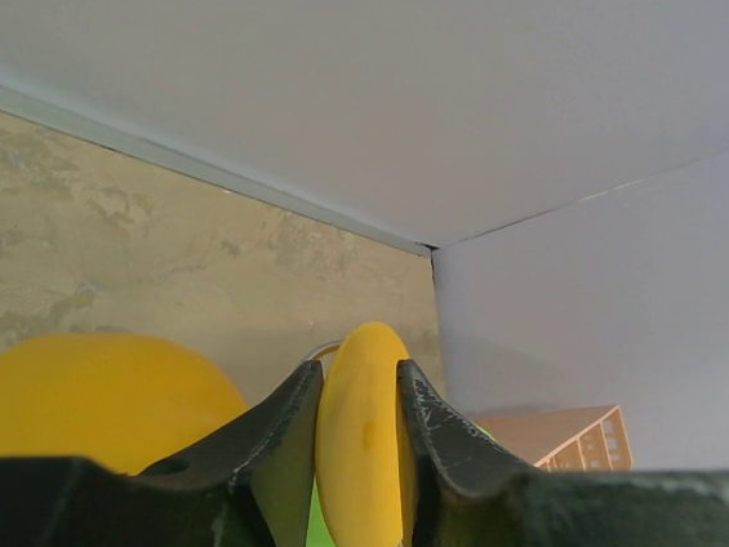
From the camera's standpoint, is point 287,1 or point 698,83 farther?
point 698,83

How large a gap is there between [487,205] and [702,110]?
0.989ft

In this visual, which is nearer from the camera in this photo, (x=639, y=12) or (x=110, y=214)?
(x=639, y=12)

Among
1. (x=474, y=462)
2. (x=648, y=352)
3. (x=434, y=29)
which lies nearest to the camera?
(x=474, y=462)

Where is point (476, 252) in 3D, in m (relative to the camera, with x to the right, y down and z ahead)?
(0.198, -0.037, 0.878)

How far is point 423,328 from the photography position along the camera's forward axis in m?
0.82

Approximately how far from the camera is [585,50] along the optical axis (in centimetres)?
45.7

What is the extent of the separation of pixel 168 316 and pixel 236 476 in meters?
0.46

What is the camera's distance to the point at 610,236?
730mm

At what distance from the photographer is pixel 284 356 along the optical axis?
59.0 cm

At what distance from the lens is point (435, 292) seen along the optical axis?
0.91 m

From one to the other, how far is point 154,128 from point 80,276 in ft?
0.58

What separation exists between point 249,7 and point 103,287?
270 mm

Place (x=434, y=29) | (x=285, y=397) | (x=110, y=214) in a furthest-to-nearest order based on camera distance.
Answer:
(x=110, y=214) > (x=434, y=29) > (x=285, y=397)

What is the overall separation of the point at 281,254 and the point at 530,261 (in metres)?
0.41

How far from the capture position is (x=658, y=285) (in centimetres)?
67.6

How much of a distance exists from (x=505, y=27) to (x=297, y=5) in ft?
0.57

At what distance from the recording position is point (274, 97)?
1.632ft

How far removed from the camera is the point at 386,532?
15.0 centimetres

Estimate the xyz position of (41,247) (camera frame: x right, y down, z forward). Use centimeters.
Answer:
(-27.1, -2.2, 43.0)

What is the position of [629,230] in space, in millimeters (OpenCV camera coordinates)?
(387, -63, 715)

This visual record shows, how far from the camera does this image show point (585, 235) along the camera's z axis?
756 mm

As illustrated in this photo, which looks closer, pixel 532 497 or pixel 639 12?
pixel 532 497
